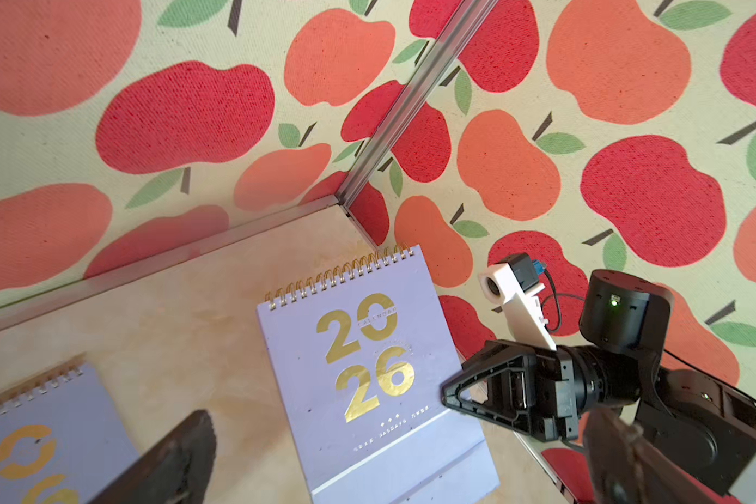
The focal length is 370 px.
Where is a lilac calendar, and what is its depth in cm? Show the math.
Location: (398, 466)
Edge pixels: (293, 435), (439, 387)
Span in pixels = sqrt((439 - 293)^2 + (435 - 387)^2) = 154 px
True span ≈ 12.1 cm
Depth = focal length * true span / span in pixels = 370 * 12.1 / 154 = 29.1 cm
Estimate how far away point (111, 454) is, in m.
0.32
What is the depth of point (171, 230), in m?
0.48
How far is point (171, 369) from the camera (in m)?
0.39
